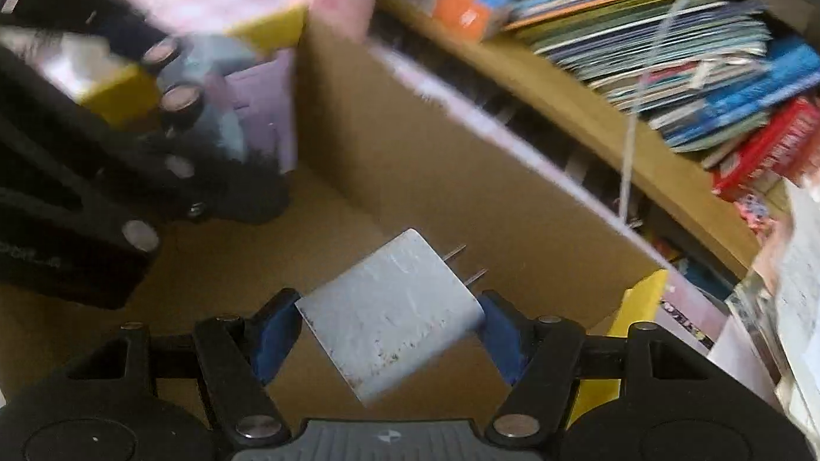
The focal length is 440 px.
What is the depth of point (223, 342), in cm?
8.0
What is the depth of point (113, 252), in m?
0.07
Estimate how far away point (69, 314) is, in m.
0.19
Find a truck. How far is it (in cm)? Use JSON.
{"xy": [248, 96], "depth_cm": 12.5}
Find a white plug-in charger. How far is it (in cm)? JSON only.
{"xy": [393, 314], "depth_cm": 12.7}
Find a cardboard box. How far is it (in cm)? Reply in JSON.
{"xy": [459, 155], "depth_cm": 21.2}
